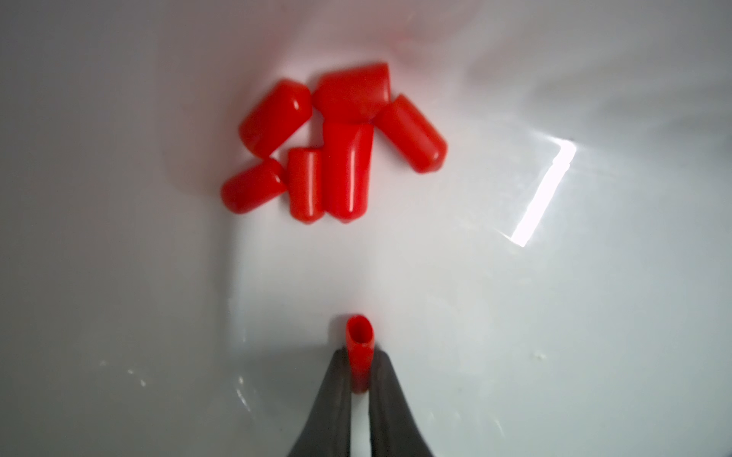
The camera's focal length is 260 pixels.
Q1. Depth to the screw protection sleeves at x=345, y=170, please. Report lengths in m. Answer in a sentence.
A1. It's 0.067 meters away.

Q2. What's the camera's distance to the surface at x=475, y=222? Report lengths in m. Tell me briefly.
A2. 0.073 meters.

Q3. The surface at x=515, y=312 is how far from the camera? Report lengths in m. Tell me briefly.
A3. Close to 0.082 meters.

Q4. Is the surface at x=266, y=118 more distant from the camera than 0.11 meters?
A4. Nope.

